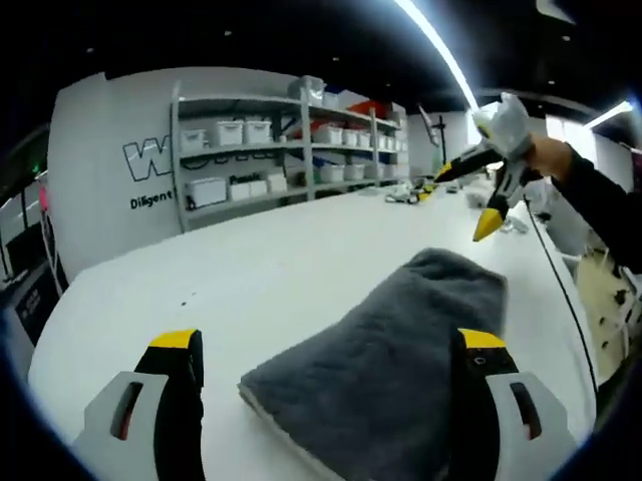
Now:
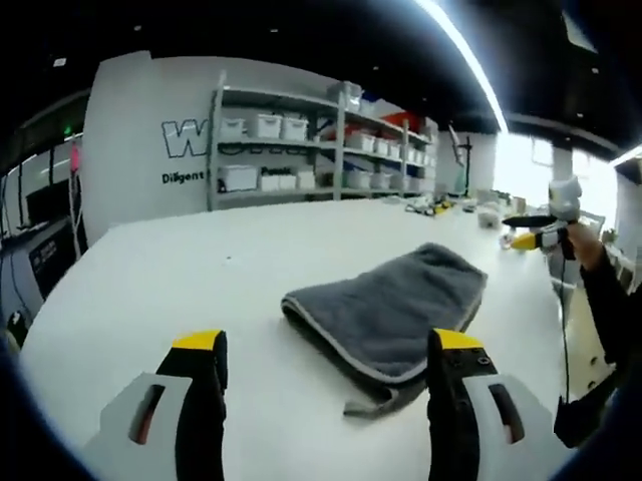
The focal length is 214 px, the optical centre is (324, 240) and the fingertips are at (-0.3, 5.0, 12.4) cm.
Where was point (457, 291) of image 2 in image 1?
[481, 314]
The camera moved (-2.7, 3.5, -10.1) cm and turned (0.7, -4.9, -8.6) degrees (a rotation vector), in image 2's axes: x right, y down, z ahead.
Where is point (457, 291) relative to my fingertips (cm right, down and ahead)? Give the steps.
In image 1: (481, 314)
Lens distortion: too large to triangulate
Depth by eye ≈ 26.3 cm
Right of the camera ≈ 19.6 cm
Down from the camera ≈ 7.5 cm
From the fingertips = (right, down, depth) − fingertips = (19.6, 7.5, 26.3) − (-0.3, 5.0, 12.4) = (19.9, 2.5, 13.9) cm
Between the fingers? no
